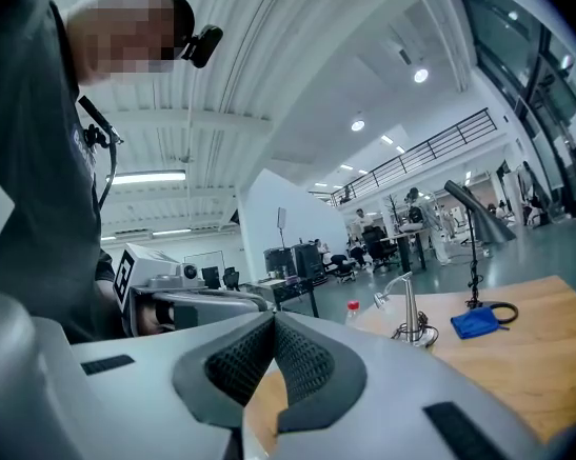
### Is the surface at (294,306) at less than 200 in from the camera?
Yes

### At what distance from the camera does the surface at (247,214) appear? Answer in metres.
From the lens, the surface at (247,214) is about 3.226 m away.

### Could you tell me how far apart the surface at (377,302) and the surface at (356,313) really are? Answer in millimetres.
From the surface at (377,302) to the surface at (356,313) it is 251 mm.

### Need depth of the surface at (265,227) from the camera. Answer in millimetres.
The distance from the camera to the surface at (265,227) is 3425 mm.

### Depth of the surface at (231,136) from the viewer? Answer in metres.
The camera sees the surface at (231,136) at a depth of 1.996 m.

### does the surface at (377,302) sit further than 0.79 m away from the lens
No

